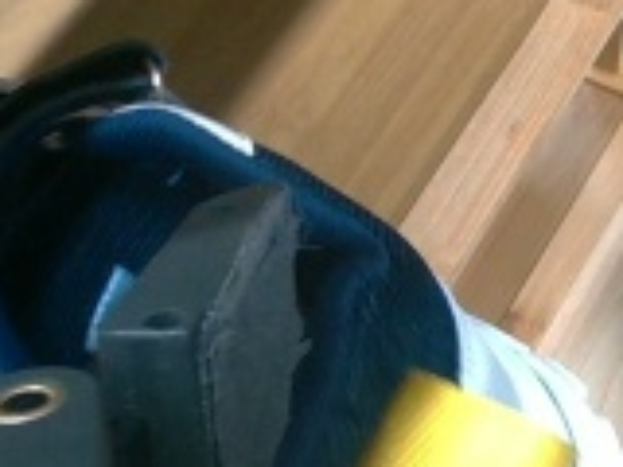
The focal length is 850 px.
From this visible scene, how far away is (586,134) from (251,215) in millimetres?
374

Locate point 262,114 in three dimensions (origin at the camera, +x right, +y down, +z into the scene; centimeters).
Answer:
(-1.3, -3.6, 26.6)

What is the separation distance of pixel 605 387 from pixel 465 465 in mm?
309

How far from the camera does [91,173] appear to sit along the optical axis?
16.6cm

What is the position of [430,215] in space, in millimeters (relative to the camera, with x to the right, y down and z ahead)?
(34, -5, 236)

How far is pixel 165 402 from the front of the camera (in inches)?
3.18

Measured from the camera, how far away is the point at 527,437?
106 mm

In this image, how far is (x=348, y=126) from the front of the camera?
25.7cm

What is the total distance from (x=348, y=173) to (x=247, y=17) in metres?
0.069

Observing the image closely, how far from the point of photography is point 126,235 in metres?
0.165

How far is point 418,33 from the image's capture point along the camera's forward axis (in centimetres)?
26.5

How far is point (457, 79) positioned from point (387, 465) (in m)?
0.168

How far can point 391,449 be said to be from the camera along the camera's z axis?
4.42 inches

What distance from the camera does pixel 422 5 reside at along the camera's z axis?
27.0cm

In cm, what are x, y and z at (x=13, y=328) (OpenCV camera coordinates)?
(-5.2, 1.7, 16.2)

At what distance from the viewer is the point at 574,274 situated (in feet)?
1.335

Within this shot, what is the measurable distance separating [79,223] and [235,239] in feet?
0.256
